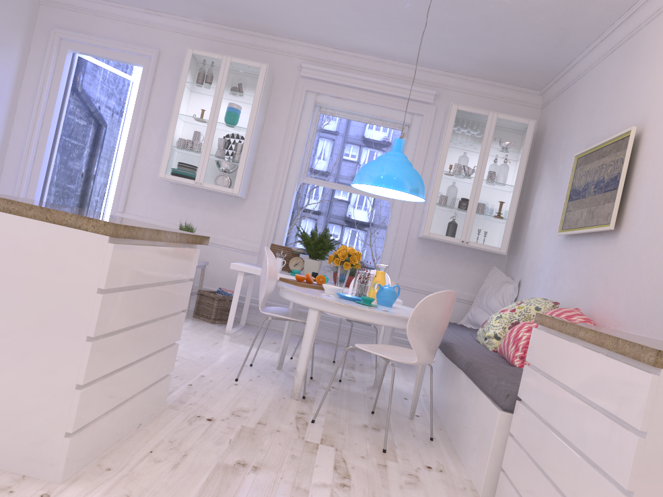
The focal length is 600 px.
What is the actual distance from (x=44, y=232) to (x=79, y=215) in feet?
0.41

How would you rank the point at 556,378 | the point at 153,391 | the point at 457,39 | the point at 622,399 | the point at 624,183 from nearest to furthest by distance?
the point at 622,399, the point at 556,378, the point at 153,391, the point at 624,183, the point at 457,39

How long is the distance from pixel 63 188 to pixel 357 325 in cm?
364

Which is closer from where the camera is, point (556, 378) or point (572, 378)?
point (572, 378)

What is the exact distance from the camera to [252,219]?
20.2ft

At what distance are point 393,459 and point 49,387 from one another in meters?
1.63

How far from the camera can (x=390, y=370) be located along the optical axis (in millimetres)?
5203

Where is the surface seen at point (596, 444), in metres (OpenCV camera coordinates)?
(0.77, 0.57, 1.73)

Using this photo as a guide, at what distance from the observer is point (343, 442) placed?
9.60ft

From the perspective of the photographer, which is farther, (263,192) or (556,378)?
(263,192)

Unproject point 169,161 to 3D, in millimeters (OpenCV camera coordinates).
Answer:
(-1578, -845, 5813)

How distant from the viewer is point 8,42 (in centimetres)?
594

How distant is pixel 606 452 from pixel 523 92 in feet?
16.4

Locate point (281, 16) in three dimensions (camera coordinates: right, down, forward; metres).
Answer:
(-0.46, -2.15, 5.54)

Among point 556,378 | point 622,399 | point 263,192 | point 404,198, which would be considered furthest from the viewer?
point 263,192

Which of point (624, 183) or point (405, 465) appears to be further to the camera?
point (624, 183)

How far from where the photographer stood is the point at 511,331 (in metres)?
3.61

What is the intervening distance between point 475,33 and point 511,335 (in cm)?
270

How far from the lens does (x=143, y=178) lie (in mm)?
6225

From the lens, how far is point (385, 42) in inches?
220

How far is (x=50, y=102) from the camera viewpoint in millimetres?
6328

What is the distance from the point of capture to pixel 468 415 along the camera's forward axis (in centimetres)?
312

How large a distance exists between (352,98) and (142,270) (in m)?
4.37
